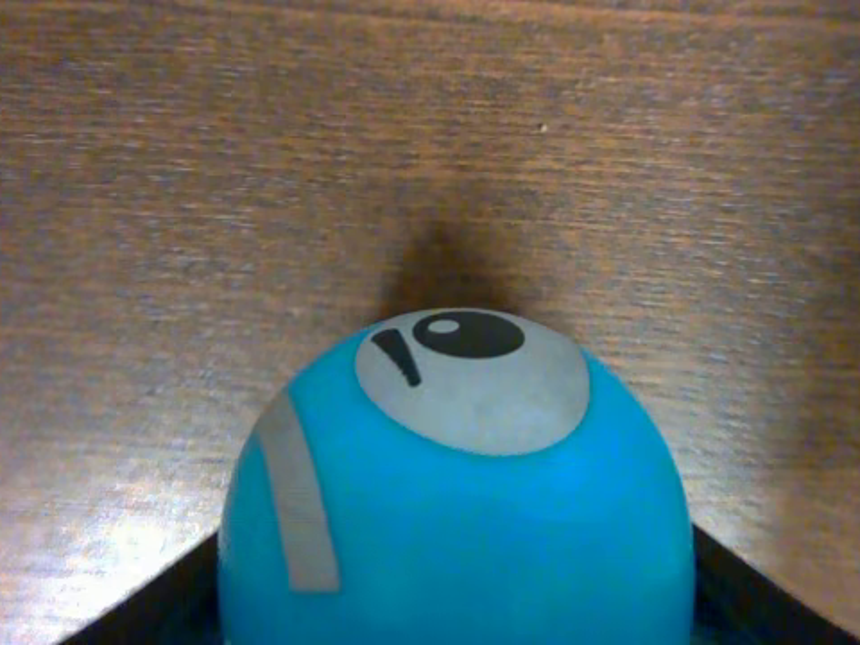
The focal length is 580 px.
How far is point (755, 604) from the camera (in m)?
0.061
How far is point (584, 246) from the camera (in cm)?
9.9
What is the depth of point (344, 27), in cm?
9.2
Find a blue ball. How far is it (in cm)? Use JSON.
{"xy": [457, 504], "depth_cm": 6.0}
